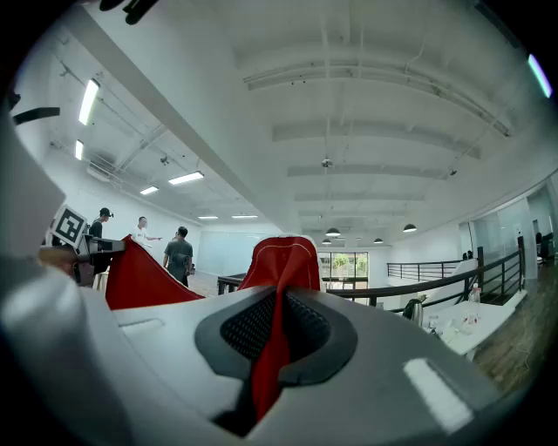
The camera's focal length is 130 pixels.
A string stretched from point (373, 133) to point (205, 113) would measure 2.85 meters.
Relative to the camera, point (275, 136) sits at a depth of 2.44 meters.
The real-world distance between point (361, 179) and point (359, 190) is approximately 0.69 meters.
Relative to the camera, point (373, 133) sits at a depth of 2.00 meters.
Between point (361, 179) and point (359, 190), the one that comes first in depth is point (361, 179).
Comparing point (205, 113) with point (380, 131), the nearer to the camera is point (205, 113).
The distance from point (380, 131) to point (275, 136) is 2.14 meters.
